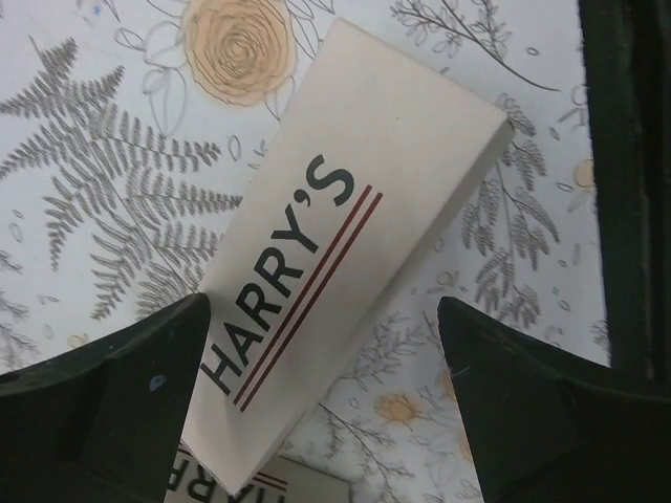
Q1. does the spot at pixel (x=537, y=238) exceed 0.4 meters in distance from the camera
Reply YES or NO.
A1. NO

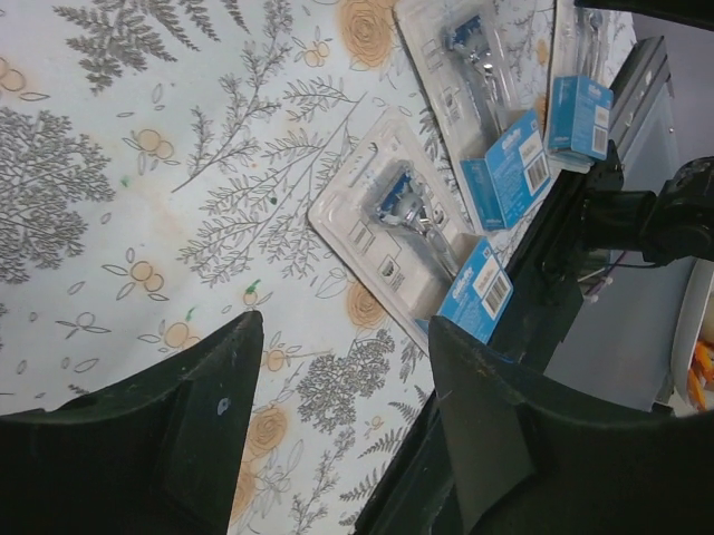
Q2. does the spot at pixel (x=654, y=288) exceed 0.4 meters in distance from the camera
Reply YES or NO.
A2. YES

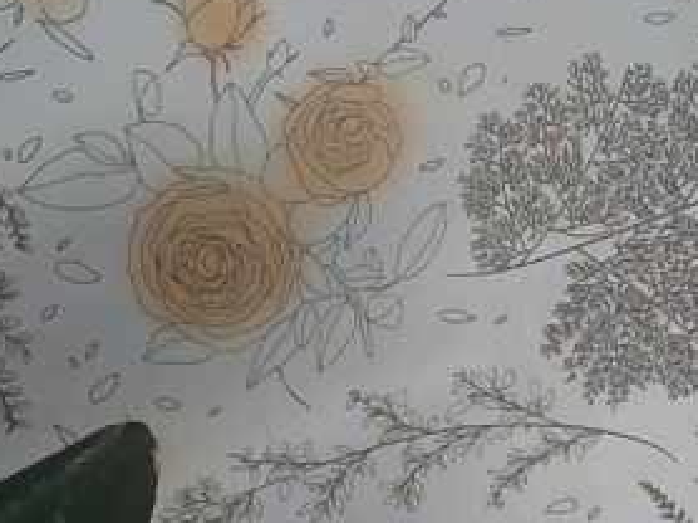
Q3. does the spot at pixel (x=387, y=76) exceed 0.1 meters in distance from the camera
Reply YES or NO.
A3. YES

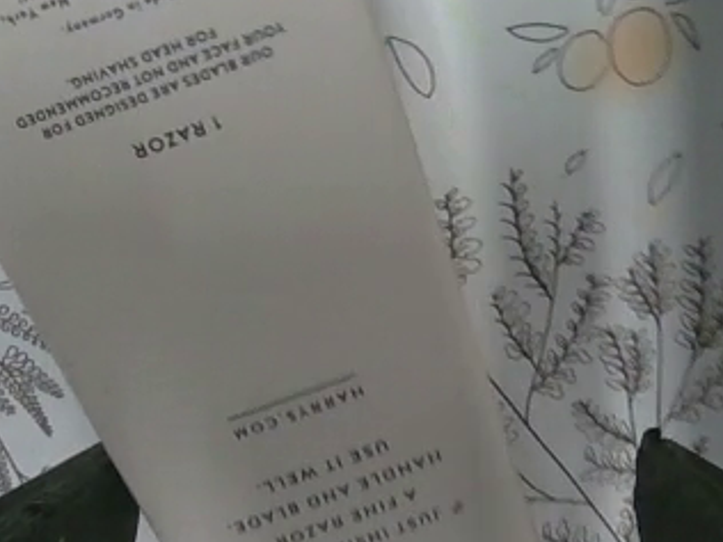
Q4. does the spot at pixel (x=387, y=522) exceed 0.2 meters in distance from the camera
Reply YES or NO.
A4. NO

